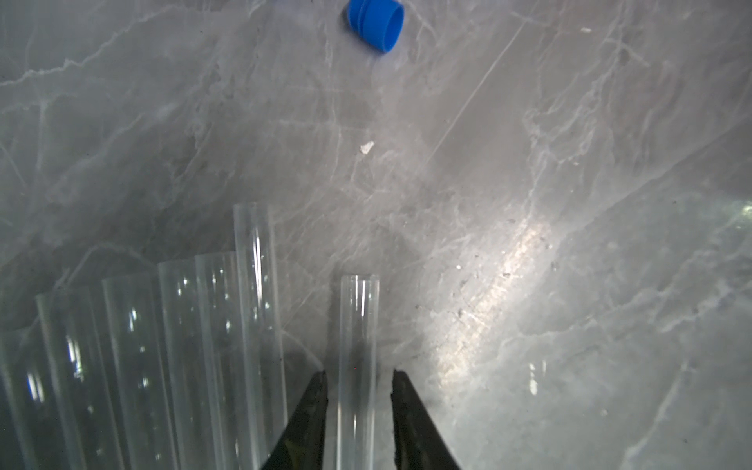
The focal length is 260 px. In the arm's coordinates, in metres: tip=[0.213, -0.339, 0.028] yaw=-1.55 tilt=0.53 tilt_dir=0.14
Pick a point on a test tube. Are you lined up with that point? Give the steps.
Test tube: at (357, 326)
Where the gripper would land: (370, 365)
Offset right in the image ≈ -0.006 m
Offset up in the image ≈ 0.015 m
Image right, in the arm's axes = (cos(yaw), sin(yaw)) = (cos(-1.55), sin(-1.55)) = (0.021, -1.000)
Image up, in the arm's axes = (-sin(yaw), cos(yaw)) = (1.000, 0.021)
Move = offset right × image right + offset up × image up = -0.006 × (0.021, -1.000) + 0.015 × (1.000, 0.021) = (0.015, 0.006) m
New position = tip + move = (0.213, -0.339) + (0.015, 0.006) = (0.228, -0.333) m
Distance to move = √(0.015² + 0.006²) = 0.016 m
Lined up (within 0.02 m)? 0.016 < 0.02, so yes
